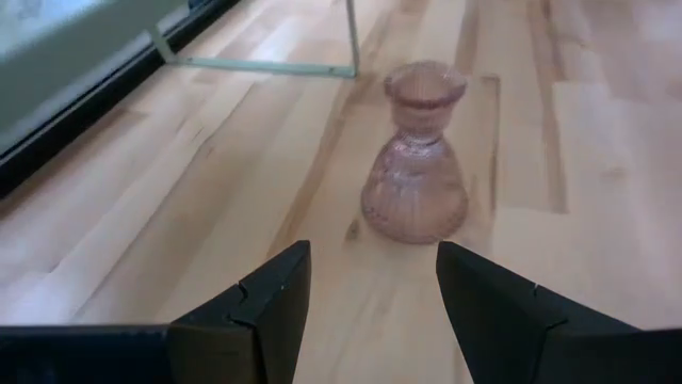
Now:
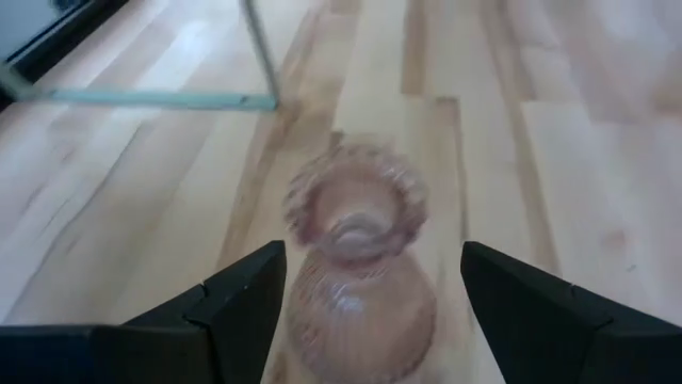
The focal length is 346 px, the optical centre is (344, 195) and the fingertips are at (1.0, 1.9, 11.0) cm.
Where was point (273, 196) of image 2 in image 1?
[350, 133]
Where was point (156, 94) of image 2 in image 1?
[265, 63]
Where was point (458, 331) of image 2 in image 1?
[483, 219]
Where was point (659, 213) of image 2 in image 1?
[655, 159]
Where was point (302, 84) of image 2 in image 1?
[375, 62]
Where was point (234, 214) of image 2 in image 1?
[321, 143]
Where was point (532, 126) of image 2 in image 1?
[560, 100]
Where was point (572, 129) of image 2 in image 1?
[593, 103]
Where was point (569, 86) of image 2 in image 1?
[596, 73]
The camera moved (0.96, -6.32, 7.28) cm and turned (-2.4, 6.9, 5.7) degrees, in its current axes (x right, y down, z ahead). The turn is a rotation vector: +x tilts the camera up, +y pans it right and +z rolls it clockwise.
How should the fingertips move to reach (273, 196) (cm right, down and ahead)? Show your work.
Match in image 1: (350, 133)
Lens distortion: small
Corrected for the turn = (350, 133) rotated by (2.4, -6.9, -5.7) degrees = (301, 119)
Disparity in y = 119 - 196 = -77 px
Pixels from centre = 119 - 195 = -76 px
Depth = (focal length * move down - pixels from centre * move ahead) / disparity = (346 * (-6.32) - (-76) * 7.28) / (-77) = (-2186.72 - (-553.28)) / (-77) = -1633.44 / (-77) = 21.2 cm
Right of the camera = (x - centre x) * depth / focal length = (273 - 344) * 21.2 / 346 = -4.4 cm
Down from the camera = (y - centre y) * depth / focal length = (196 - 195) * 21.2 / 346 = 0.1 cm
Offset = (right, down, depth) - fingertips = (-4.4, 0.1, 21.2) - (1.0, 1.9, 11.0) = (-5.4, -1.8, 10.2) cm
Between the fingers? no
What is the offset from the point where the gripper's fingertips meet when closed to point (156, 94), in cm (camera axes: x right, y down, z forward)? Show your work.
Match in image 1: (265, 63)
Lens distortion: small
Corrected for the turn = (265, 63) rotated by (2.4, -6.9, -5.7) degrees = (204, 52)
Disparity in x = 204 - 156 = 48 px
Pixels from centre = 204 - 344 = -140 px
Depth = (focal length * move right - pixels from centre * move ahead) / disparity = (346 * 0.96 - (-140) * 7.28) / 48 = (332.16 - (-1019.2)) / 48 = 1351.36 / 48 = 28.2 cm
Right of the camera: about -15.5 cm
Down from the camera: about -8.3 cm
Offset = (right, down, depth) - fingertips = (-15.5, -8.3, 28.2) - (1.0, 1.9, 11.0) = (-16.5, -10.2, 17.2) cm
Between the fingers? no
